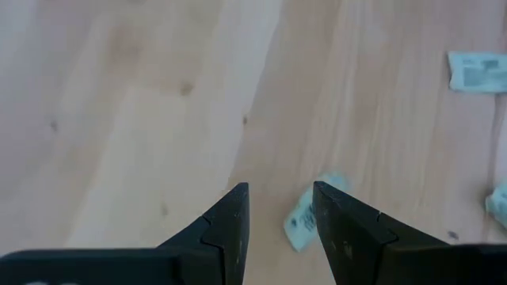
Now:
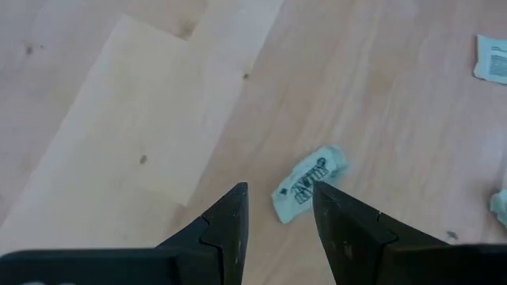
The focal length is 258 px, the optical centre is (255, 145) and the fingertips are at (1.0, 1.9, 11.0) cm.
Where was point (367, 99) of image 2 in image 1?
[357, 123]
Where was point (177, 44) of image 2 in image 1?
[181, 102]
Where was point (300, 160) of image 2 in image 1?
[305, 189]
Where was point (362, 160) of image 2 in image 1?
[361, 179]
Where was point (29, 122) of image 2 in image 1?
[60, 189]
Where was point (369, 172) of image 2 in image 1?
[369, 190]
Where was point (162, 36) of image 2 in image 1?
[167, 96]
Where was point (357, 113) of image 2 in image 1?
[350, 138]
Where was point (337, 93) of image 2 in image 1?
[330, 123]
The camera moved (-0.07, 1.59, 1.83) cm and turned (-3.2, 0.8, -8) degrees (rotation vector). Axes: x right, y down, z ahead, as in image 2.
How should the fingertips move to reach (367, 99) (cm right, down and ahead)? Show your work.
In image 1: (357, 123)
Lens distortion: small
With the camera's turn undone = (357, 123) rotated by (3.2, -0.8, 8) degrees = (356, 123)
Shift in y = 123 - 99 = 24 px
Pixels from centre = 123 - 145 = -22 px
Depth = (focal length * move down - pixels from centre * move ahead) / shift = (258 * 1.59 - (-22) * 1.83) / 24 = (410.22 - (-40.26)) / 24 = 450.48 / 24 = 18.8 cm
Right of the camera = (x - centre x) * depth / focal length = (367 - 255) * 18.8 / 258 = 8.2 cm
Down from the camera = (y - centre y) * depth / focal length = (99 - 145) * 18.8 / 258 = -3.4 cm
Offset = (right, down, depth) - fingertips = (8.2, -3.4, 18.8) - (1.0, 1.9, 11.0) = (7.2, -5.3, 7.8) cm
Would closing now pinch that exact spot? no
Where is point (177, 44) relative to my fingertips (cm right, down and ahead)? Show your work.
In image 1: (181, 102)
Lens distortion: small
With the camera's turn undone = (181, 102) rotated by (3.2, -0.8, 8) degrees = (184, 77)
Shift in y = 77 - 44 = 33 px
Pixels from centre = 77 - 145 = -68 px
Depth = (focal length * move down - pixels from centre * move ahead) / shift = (258 * 1.59 - (-68) * 1.83) / 33 = (410.22 - (-124.44)) / 33 = 534.66 / 33 = 16.2 cm
Right of the camera = (x - centre x) * depth / focal length = (177 - 255) * 16.2 / 258 = -4.9 cm
Down from the camera = (y - centre y) * depth / focal length = (44 - 145) * 16.2 / 258 = -6.3 cm
Offset = (right, down, depth) - fingertips = (-4.9, -6.3, 16.2) - (1.0, 1.9, 11.0) = (-5.9, -8.2, 5.2) cm
Would closing now pinch that exact spot? no
